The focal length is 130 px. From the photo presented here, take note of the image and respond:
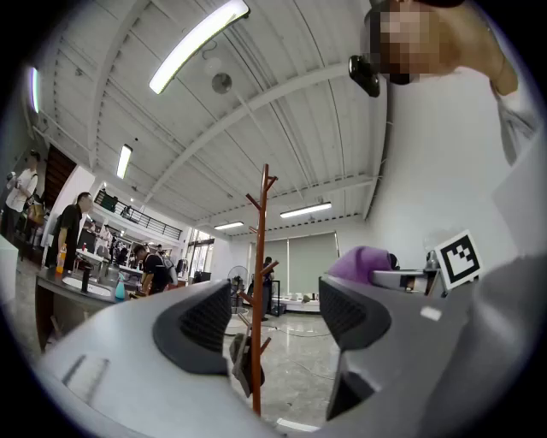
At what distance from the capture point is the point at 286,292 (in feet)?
12.563

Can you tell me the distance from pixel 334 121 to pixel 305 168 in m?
0.890

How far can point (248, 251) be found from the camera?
475.0 cm

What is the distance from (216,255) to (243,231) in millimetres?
1782

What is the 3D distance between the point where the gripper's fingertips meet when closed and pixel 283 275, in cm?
443.3

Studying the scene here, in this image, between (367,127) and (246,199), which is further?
(246,199)

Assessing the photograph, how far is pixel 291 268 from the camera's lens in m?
4.075

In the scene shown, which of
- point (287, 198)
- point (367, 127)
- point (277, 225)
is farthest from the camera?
point (277, 225)

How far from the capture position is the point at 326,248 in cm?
383.1

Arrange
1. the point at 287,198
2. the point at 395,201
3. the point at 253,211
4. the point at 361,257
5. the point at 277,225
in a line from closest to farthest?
the point at 361,257 < the point at 395,201 < the point at 287,198 < the point at 253,211 < the point at 277,225

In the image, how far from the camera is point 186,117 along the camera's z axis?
4.046 ft

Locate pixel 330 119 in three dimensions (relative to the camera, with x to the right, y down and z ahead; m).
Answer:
(0.688, -1.235, 1.319)

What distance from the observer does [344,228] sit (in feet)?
12.140

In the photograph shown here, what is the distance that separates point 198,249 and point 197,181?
4.017 m

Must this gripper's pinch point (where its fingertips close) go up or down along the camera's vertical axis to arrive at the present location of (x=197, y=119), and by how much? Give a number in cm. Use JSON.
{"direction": "up", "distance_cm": 133.5}

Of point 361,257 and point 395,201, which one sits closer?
point 361,257

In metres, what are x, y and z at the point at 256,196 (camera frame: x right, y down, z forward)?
(-0.433, -0.474, 2.887)

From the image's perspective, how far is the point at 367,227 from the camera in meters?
3.388

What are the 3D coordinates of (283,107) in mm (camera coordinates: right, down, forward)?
(88, -1286, 1233)

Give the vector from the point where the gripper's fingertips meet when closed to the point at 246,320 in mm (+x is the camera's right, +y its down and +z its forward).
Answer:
(-117, 332, 287)

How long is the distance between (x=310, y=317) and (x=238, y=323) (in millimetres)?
1953

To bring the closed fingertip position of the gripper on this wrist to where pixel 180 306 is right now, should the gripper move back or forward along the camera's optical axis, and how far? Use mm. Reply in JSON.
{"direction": "back", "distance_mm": 68}

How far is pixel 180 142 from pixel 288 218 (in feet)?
10.553

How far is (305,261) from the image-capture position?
397.5 centimetres

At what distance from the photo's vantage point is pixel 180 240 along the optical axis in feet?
16.855

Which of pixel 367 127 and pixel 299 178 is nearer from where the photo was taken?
pixel 367 127

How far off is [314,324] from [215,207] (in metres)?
3.861
